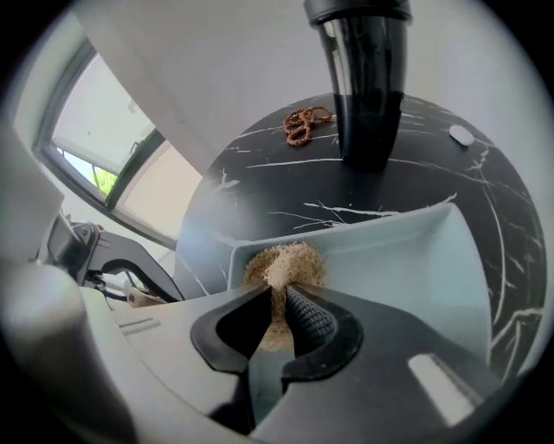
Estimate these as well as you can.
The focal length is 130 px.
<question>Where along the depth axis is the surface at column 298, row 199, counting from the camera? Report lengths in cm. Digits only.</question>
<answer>16.0</answer>
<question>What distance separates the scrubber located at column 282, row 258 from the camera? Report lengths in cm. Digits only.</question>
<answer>11.2</answer>
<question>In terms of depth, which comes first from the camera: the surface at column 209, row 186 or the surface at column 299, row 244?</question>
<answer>surface at column 299, row 244</answer>
